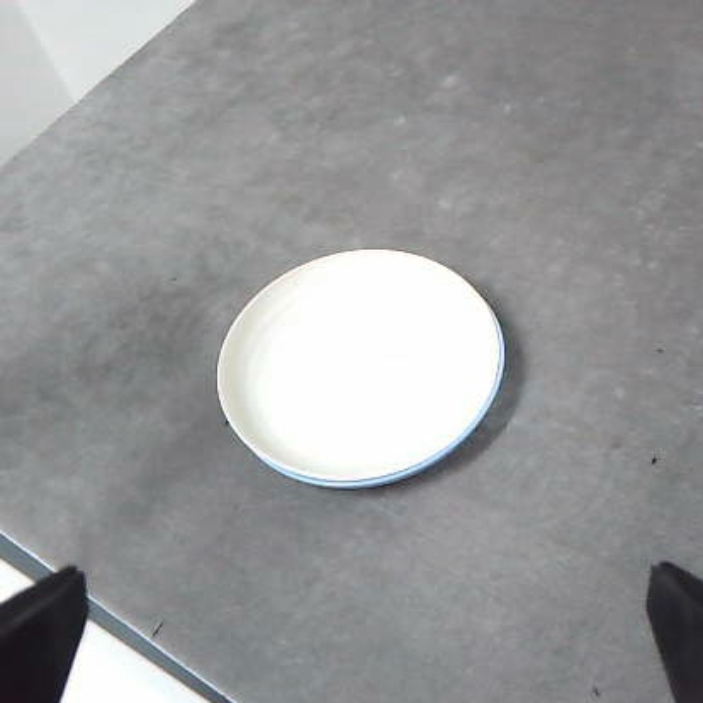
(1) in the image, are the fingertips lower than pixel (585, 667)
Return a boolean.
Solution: false
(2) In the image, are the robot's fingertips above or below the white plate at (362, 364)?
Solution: below
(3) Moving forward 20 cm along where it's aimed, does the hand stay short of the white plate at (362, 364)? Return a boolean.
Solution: true
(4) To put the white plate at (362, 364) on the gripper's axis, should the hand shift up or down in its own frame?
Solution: down
